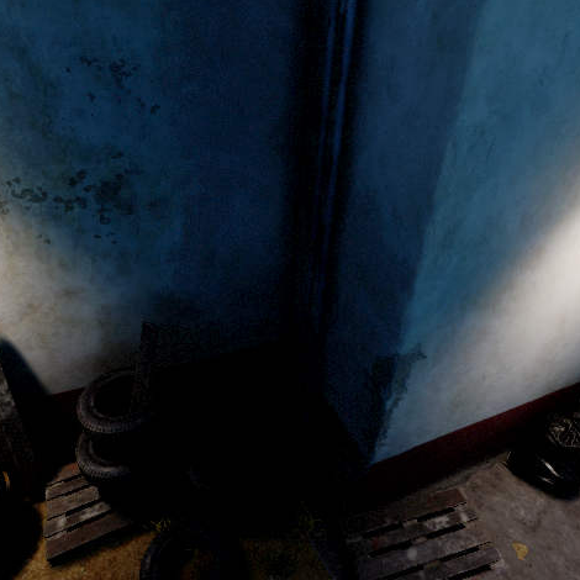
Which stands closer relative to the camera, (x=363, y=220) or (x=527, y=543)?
(x=363, y=220)

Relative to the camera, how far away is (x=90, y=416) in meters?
2.96

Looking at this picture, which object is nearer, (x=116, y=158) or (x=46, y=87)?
(x=46, y=87)

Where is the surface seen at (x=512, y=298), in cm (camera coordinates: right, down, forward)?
(154, 5, 273)

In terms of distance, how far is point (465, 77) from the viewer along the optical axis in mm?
1680

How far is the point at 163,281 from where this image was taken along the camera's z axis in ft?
11.1

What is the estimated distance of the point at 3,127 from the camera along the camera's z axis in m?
2.41

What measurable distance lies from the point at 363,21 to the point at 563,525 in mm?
4447

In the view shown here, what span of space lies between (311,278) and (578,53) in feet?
6.96

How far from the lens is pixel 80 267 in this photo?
10.0 feet

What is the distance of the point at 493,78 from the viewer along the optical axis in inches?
67.6

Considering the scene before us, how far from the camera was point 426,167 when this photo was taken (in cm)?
199

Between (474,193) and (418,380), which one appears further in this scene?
(418,380)

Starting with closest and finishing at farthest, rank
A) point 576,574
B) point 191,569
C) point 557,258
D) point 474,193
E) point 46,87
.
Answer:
point 474,193, point 46,87, point 557,258, point 191,569, point 576,574

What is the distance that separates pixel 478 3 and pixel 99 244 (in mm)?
2766

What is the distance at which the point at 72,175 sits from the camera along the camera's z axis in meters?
2.70

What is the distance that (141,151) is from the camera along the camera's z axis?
110 inches

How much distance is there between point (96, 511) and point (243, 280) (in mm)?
2345

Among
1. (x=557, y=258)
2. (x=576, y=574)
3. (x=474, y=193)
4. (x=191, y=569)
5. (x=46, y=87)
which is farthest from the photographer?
(x=576, y=574)

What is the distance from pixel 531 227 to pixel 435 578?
2.74m

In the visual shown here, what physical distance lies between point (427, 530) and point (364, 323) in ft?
6.57

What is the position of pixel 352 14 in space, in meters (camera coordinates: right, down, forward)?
(0.34, -1.52, 2.14)

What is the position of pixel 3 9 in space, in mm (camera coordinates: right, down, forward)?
(-1573, -1544, 2134)
